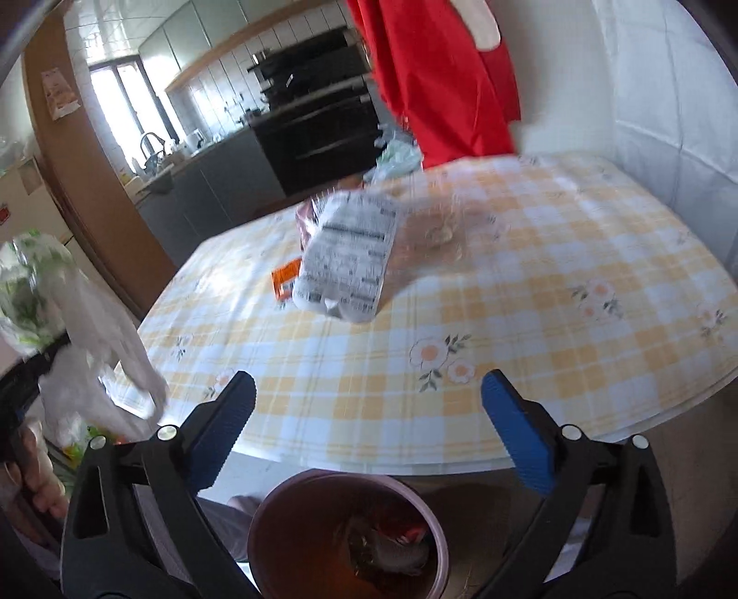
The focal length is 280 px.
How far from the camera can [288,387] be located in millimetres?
300

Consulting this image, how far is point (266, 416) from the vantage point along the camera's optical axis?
0.915ft

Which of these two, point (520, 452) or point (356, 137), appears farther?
point (356, 137)

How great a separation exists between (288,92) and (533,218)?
85.99 inches

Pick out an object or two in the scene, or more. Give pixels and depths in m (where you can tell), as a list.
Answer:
- red garment (438, 78): 0.441 m
- curved tap (162, 141): 1.541 m
- table (530, 284): 0.290 m
- black built-in oven (323, 134): 1.796 m
- window (122, 99)

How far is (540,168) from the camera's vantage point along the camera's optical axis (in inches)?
18.60

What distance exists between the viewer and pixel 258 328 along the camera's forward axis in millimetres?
392

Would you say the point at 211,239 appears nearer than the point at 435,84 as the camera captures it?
No

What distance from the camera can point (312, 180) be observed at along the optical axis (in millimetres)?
2068

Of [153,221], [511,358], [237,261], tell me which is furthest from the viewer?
[153,221]

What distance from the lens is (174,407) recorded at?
32.8 centimetres

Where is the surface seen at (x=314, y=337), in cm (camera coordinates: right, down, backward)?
(-6.8, 5.2, -34.3)

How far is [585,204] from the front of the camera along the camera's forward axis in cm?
35.4

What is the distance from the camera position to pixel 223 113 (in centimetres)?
208.4

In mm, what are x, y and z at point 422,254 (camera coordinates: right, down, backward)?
(73, -57, -392)

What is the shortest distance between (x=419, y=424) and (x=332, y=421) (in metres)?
0.084

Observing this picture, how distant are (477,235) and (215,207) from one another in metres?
1.938

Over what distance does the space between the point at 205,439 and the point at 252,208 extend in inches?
97.34
